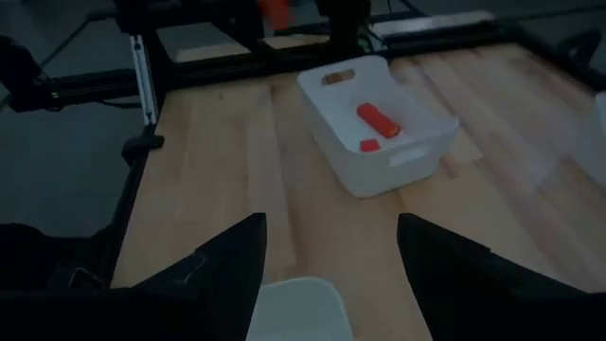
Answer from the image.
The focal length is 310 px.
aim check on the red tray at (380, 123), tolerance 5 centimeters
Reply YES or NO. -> NO.
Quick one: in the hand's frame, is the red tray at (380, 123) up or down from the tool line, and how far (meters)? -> 0.04 meters down.
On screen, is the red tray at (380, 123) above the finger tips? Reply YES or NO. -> YES.
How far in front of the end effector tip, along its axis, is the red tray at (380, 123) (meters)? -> 0.36 meters.
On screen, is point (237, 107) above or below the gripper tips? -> Above.
